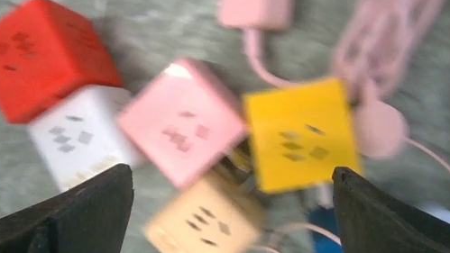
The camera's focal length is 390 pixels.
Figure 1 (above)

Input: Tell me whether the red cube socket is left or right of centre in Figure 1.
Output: left
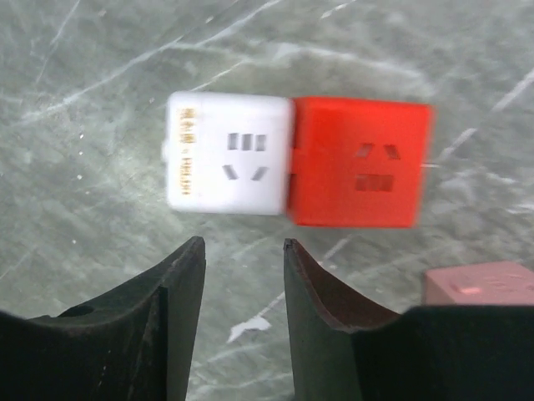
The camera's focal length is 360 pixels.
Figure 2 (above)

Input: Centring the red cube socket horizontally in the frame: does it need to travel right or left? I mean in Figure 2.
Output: left
